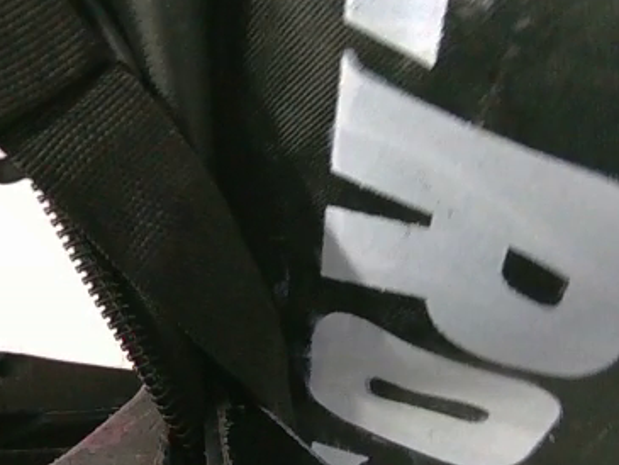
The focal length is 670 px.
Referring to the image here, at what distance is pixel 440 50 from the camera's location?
95mm

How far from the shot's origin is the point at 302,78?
0.318 ft

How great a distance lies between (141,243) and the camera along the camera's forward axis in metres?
0.088

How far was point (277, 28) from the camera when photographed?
9.1cm

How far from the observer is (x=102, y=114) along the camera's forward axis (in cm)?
8.0

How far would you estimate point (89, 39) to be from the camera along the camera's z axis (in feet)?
0.251

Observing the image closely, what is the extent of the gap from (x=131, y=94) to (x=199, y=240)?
0.024m

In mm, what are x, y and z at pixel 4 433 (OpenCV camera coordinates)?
(-63, 41, 128)

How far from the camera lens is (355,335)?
0.136m

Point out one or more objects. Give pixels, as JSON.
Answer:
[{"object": "white lettering", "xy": [489, 192]}]

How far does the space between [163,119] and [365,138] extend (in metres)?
0.034

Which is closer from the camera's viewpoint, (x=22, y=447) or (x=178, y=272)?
(x=178, y=272)

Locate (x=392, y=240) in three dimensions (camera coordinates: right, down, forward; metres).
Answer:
(0.014, 0.001, 0.120)

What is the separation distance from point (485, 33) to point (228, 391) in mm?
66

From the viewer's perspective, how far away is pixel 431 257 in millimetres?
122

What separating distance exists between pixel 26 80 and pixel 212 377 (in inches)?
2.33

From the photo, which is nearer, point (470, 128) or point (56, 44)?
point (56, 44)

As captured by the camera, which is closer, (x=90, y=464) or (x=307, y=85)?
(x=90, y=464)
